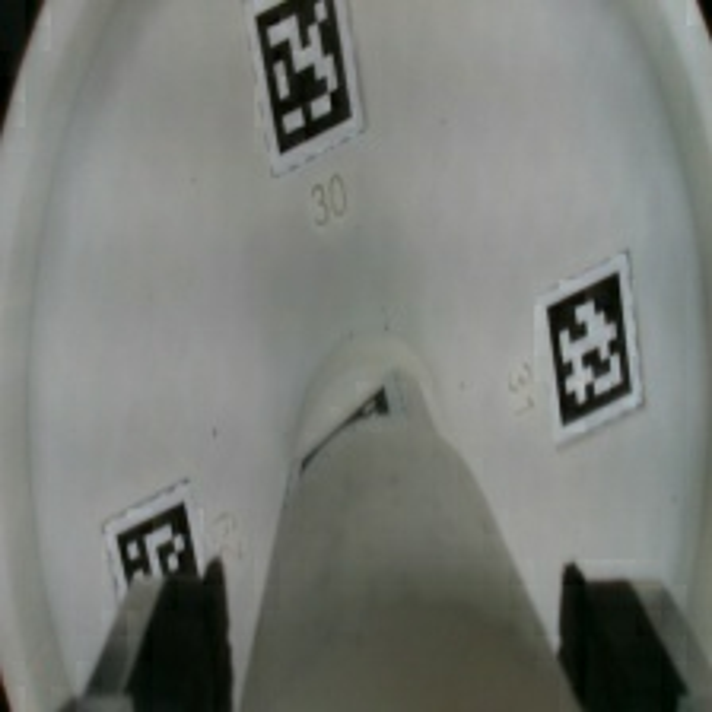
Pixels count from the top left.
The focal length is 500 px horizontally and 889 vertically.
The distance between the lens and the tagged disc seen at [192, 319] is 5.3 inches.
From the lens, the leg seen at [383, 510] is about 2.5 inches away.
The straight-line distance between the tagged disc seen at [192, 319] and the leg seen at [383, 510] is 3.4 inches.
The surface at [373, 427] lies at a distance from the surface at [526, 290] of about 2.8 inches.
The depth at the surface at [4, 144] is 4.5 inches.
Measured point to point, the surface at [491, 328] and the surface at [684, 573] are 2.7 inches apart.
